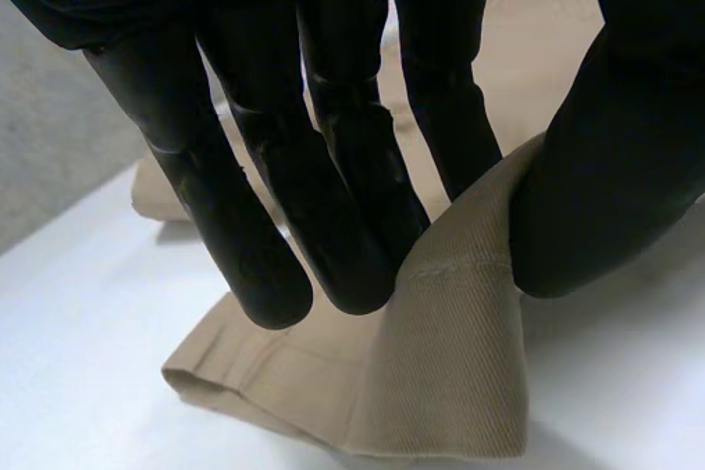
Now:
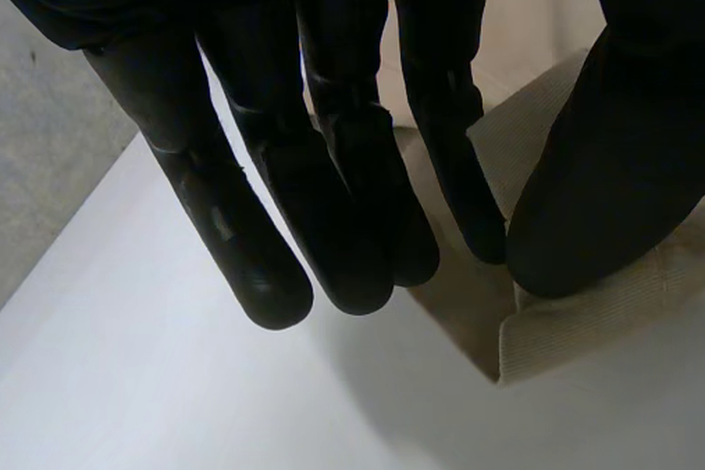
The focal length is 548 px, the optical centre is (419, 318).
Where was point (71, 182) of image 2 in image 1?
[13, 225]
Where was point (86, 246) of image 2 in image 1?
[8, 280]
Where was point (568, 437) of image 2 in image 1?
[206, 438]
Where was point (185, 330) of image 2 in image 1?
[56, 357]
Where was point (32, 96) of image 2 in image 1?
[2, 157]
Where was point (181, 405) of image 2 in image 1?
[34, 403]
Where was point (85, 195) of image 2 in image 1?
[22, 237]
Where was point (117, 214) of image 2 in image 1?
[41, 261]
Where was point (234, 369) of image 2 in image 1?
[75, 386]
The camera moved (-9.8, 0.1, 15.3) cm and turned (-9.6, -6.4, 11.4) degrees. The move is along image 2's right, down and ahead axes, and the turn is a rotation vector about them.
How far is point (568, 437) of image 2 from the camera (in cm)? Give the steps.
Match in image 1: (206, 438)
Lens distortion: small
Corrected for the turn = (206, 438) rotated by (9.6, 6.4, -11.4) degrees = (295, 374)
Disparity in x = 295 - 568 = -273 px
Pixels from centre = 295 - 419 = -124 px
Depth = (focal length * move right - pixels from centre * move ahead) / disparity = (548 * (-9.8) - (-124) * 15.3) / (-273) = (-5370.4 - (-1897.2)) / (-273) = -3473.2 / (-273) = 12.7 cm
